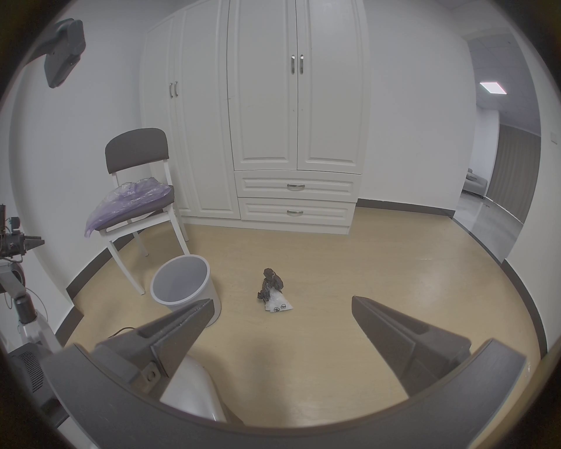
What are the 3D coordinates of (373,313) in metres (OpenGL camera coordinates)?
(0.050, -0.047, -0.066)

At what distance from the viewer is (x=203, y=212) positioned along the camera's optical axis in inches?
44.34

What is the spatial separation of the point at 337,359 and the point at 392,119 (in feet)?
5.732

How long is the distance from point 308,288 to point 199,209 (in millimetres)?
992

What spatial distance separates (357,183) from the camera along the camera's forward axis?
2.777 feet

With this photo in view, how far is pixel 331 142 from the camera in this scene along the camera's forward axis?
75.8 cm

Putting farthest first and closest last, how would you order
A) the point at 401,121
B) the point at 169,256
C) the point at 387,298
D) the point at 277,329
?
the point at 401,121 → the point at 169,256 → the point at 387,298 → the point at 277,329

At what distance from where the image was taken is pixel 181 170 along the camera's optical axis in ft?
3.151

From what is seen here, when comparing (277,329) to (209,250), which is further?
(209,250)

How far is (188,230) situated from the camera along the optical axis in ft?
3.726

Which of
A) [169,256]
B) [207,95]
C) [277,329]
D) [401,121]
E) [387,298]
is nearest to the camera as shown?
[277,329]

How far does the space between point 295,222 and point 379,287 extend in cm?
66.0

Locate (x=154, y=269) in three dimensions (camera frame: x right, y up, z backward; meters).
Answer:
(-0.793, -0.280, -0.753)

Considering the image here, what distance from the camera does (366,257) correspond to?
858 millimetres

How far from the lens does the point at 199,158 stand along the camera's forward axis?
2.954 feet

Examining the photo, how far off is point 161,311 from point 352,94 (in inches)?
56.97

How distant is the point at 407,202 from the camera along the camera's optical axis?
1361 mm

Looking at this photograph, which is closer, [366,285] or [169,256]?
[366,285]

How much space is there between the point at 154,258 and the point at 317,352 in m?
1.094

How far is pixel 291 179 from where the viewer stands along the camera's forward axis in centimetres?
90.0

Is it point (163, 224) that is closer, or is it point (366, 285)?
point (366, 285)

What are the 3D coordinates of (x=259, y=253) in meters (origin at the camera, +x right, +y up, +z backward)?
(-0.133, -0.178, -0.915)

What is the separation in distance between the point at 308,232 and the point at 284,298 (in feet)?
1.952
